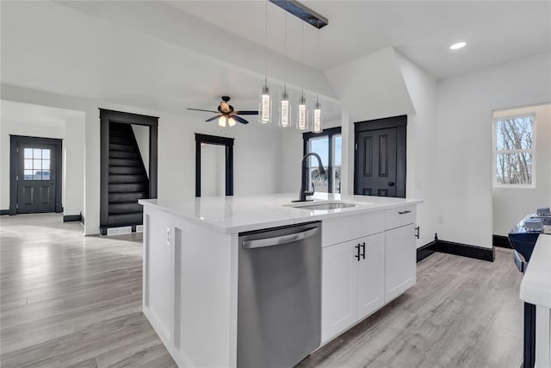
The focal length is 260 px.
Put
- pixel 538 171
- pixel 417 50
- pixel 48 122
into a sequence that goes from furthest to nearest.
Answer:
pixel 48 122, pixel 538 171, pixel 417 50

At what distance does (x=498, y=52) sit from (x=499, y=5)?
1140 millimetres

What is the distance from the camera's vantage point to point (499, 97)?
144 inches

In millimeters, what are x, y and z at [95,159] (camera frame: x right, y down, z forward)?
(-3342, -447, 4875)

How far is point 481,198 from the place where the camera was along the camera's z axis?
3822mm

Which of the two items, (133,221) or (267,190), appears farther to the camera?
(267,190)

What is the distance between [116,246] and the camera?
4.26 meters

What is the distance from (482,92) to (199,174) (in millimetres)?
5428

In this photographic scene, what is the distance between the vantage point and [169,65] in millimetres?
3510

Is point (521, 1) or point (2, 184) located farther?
point (2, 184)

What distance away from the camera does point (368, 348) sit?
176cm

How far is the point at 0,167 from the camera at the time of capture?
7.03m

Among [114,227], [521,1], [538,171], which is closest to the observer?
[521,1]

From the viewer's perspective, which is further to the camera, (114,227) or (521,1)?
(114,227)

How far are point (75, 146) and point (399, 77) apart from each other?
6.83 m

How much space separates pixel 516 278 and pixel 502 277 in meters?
0.13

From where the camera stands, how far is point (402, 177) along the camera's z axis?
3953 millimetres

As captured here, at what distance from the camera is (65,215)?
6.25 m

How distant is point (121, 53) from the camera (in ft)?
10.3

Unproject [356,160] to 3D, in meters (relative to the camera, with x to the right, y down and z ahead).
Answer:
(1.41, -0.40, 4.55)

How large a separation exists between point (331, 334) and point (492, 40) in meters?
3.66

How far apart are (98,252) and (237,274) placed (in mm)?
3645

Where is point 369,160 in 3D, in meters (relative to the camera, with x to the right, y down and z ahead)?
(1.59, -0.39, 4.43)
